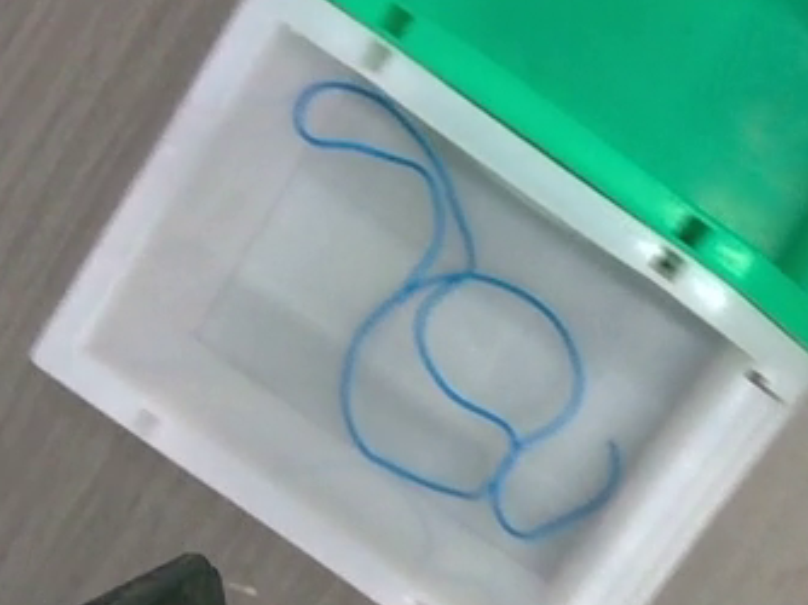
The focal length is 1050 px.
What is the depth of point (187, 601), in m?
0.13
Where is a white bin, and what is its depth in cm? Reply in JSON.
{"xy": [267, 231], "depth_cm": 33.9}
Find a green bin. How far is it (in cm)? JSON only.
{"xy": [758, 37], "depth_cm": 32.1}
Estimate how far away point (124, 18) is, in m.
0.34
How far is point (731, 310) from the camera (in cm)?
26.4
